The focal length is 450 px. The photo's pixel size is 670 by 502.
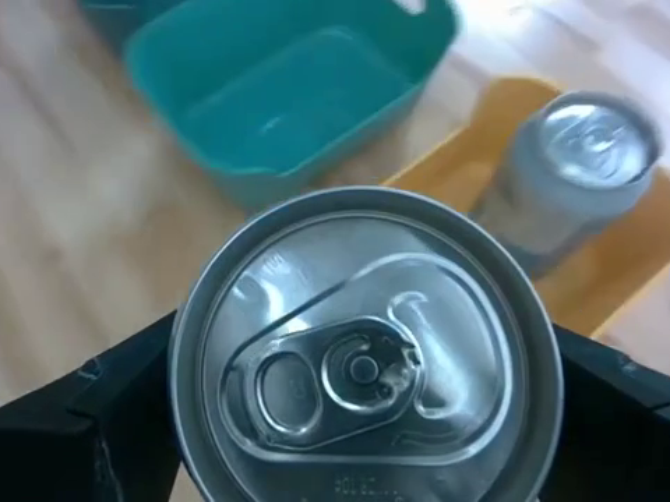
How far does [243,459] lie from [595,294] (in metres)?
0.281

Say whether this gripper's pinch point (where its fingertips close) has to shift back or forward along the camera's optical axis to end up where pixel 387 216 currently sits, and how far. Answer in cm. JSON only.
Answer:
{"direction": "back", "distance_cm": 2.3}

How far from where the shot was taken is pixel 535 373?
0.258ft

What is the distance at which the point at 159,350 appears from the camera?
0.076 m

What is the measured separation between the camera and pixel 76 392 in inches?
2.41

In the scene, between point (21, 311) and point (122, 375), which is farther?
point (21, 311)

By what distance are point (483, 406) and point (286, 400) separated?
0.033 metres

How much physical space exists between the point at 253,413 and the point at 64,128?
378mm

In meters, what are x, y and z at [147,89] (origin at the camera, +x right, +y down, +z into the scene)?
(-0.122, -0.105, 0.287)

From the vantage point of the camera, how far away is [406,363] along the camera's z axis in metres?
0.077

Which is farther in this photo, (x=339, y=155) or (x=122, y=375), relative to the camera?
(x=339, y=155)

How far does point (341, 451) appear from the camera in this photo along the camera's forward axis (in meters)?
0.074

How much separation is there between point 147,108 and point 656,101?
0.421 m

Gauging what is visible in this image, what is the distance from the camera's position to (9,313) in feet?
0.988

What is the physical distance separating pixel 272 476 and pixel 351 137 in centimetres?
26.0

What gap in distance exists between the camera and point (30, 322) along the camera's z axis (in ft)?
0.981

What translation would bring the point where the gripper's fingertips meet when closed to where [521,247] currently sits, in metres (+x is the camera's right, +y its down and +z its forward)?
(0.097, -0.020, 0.143)

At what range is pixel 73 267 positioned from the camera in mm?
315

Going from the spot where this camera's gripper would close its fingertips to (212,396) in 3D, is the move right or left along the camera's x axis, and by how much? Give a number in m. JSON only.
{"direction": "left", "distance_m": 0.026}

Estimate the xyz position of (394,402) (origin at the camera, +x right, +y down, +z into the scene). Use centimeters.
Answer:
(1.0, 2.5, 7.5)

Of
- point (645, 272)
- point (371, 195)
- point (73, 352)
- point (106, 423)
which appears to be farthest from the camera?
point (73, 352)

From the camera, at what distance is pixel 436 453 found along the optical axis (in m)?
0.074

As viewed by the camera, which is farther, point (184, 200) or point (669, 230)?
point (184, 200)

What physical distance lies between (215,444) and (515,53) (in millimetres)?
423

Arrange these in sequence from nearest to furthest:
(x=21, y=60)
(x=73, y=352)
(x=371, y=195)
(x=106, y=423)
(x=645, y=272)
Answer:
(x=106, y=423) → (x=371, y=195) → (x=645, y=272) → (x=73, y=352) → (x=21, y=60)

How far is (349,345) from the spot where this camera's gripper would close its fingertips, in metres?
0.032

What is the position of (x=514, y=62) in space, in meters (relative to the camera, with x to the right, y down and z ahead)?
(0.154, -0.163, 0.396)
